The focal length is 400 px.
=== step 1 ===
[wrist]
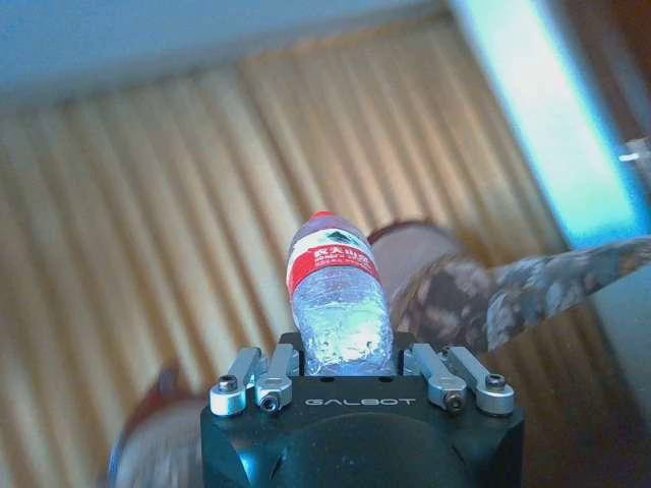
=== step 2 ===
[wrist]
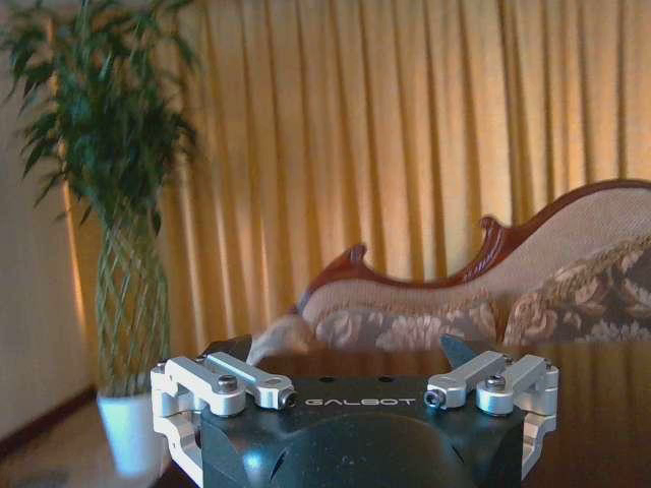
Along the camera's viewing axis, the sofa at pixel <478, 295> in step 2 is 1.6 m out.
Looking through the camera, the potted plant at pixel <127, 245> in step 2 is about 1.7 m away.
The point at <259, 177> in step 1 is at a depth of 2.2 m.
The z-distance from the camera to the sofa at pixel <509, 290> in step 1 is 1.4 m.
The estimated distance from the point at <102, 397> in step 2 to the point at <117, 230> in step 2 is 0.7 m.
